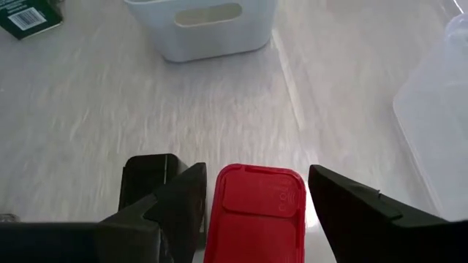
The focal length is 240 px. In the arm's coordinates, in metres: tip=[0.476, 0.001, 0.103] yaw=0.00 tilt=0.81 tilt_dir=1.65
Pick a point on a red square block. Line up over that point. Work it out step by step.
Red square block: at (256, 212)
Spot straight below the gripper: (260, 182)
Gap right in the picture ≈ -0.003 m
Gap up in the picture ≈ -0.015 m
Picture right, in the arm's axes = (cos(yaw), sin(yaw)) = (cos(0.00), sin(0.00)) = (1.000, 0.000)
Picture up, in the arm's axes = (-sin(yaw), cos(yaw)) = (0.000, 1.000)
Move = gap right * picture right + gap up * picture up = -0.003 * (1.000, 0.000) + (-0.015) * (0.000, 1.000) = (-0.003, -0.015) m
New position = tip + move = (0.476, 0.001) + (-0.003, -0.015) = (0.473, -0.014) m
Distance to move = sqrt((-0.003)^2 + (-0.015)^2) = 0.015 m
Lined up before moving (within 0.02 m)? 0.015 < 0.02, so yes
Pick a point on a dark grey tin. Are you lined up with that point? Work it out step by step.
Dark grey tin: at (148, 175)
Spot straight below the gripper: (260, 182)
Gap right in the picture ≈ -0.062 m
Gap up in the picture ≈ 0.004 m
Picture right, in the arm's axes = (cos(yaw), sin(yaw)) = (cos(0.00), sin(0.00)) = (1.000, 0.000)
Picture up, in the arm's axes = (-sin(yaw), cos(yaw)) = (0.000, 1.000)
Move = gap right * picture right + gap up * picture up = -0.062 * (1.000, 0.000) + 0.004 * (0.000, 1.000) = (-0.062, 0.004) m
New position = tip + move = (0.476, 0.001) + (-0.062, 0.004) = (0.414, 0.005) m
Distance to move = sqrt((-0.062)^2 + 0.004^2) = 0.062 m
Lined up (within 0.02 m)? 0.062 >= 0.02, so no
